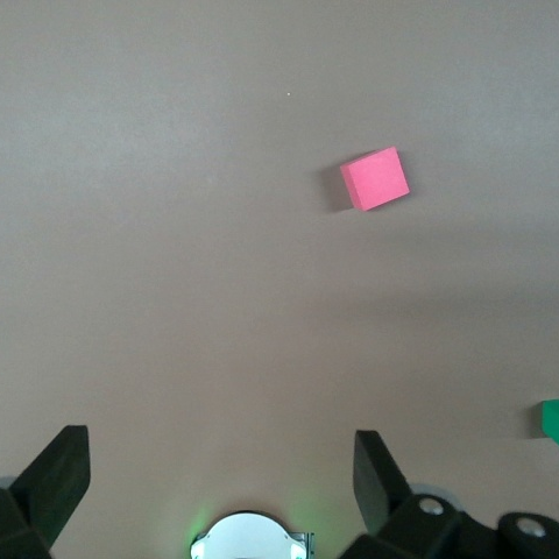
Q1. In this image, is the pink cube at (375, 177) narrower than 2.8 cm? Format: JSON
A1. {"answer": false}

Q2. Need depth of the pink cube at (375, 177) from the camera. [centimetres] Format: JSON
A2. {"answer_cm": 55}

